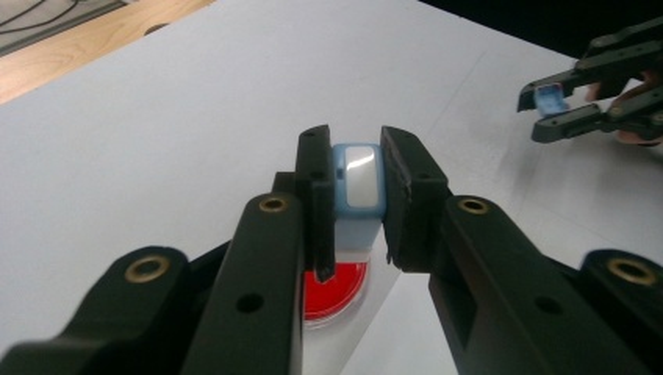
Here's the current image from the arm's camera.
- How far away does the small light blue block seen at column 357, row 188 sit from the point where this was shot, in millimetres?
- 101 mm
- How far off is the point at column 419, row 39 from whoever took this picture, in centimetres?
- 39.2 cm
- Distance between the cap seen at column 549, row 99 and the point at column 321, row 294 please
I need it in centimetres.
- 21.3 cm
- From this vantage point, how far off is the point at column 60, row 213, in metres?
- 0.222 m
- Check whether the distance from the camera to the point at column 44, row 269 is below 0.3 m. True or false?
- true
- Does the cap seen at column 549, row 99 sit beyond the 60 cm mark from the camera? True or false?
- false
